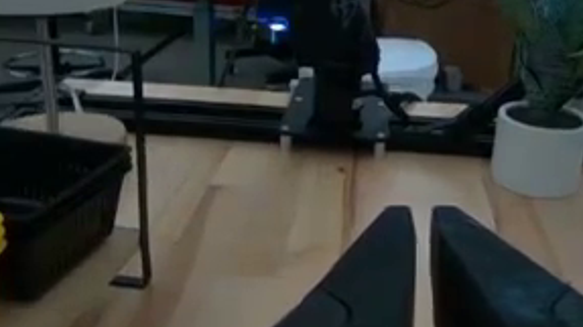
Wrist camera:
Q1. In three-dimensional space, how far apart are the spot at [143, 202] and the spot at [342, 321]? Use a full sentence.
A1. In the real scene, the spot at [143, 202] and the spot at [342, 321] are separated by 44.0 cm, point to point.

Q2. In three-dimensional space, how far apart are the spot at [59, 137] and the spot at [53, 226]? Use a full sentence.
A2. In the real scene, the spot at [59, 137] and the spot at [53, 226] are separated by 10.0 cm, point to point.

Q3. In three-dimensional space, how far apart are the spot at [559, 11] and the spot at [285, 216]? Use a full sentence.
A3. In the real scene, the spot at [559, 11] and the spot at [285, 216] are separated by 33.0 cm, point to point.

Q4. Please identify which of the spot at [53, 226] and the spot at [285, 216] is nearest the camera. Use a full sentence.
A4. Of the spot at [53, 226] and the spot at [285, 216], the lower depth value goes to the spot at [53, 226].

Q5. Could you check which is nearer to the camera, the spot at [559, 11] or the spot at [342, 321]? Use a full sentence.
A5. Between the spot at [342, 321] and the spot at [559, 11], the nearer to the camera turns out to be the spot at [342, 321].

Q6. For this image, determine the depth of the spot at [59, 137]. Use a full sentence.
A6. From the look of it, the spot at [59, 137] is 48.5 cm from the camera.

